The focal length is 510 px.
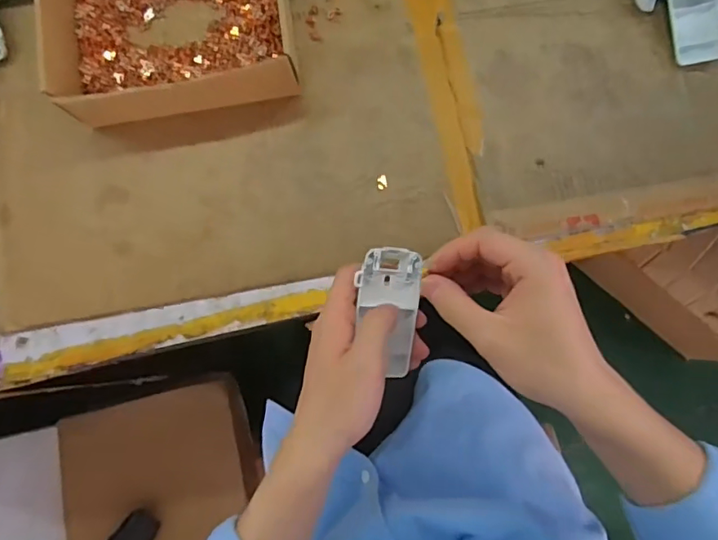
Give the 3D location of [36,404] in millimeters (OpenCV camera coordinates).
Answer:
(-472, 194, 801)

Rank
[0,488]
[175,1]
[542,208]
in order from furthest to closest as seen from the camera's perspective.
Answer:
[0,488], [175,1], [542,208]

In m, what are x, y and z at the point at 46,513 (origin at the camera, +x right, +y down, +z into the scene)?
(-0.445, 0.345, 0.791)

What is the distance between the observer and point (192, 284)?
480 millimetres

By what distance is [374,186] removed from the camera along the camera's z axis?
0.474 meters

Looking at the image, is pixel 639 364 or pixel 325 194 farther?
pixel 639 364

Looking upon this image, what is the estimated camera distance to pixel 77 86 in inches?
18.63

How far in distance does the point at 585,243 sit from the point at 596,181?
60 mm

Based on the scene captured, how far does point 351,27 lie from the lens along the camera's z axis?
1.614 feet

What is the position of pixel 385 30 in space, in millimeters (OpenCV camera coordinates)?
(27, -235, 487)

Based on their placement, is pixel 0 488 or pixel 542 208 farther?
pixel 0 488

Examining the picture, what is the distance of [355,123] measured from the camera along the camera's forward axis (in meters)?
0.483

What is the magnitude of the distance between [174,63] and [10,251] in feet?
0.758

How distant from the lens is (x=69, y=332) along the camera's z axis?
0.485 m

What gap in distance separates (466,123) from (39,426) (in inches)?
30.21

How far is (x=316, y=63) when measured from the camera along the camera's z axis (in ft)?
1.616

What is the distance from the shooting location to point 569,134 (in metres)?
0.466

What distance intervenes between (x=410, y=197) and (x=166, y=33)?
293mm

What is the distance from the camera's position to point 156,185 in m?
0.497

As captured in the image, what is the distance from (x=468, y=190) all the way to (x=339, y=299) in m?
0.179

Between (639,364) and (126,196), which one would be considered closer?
(126,196)

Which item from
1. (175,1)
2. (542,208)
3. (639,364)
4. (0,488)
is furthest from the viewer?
(639,364)

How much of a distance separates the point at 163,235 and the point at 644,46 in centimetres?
49.4
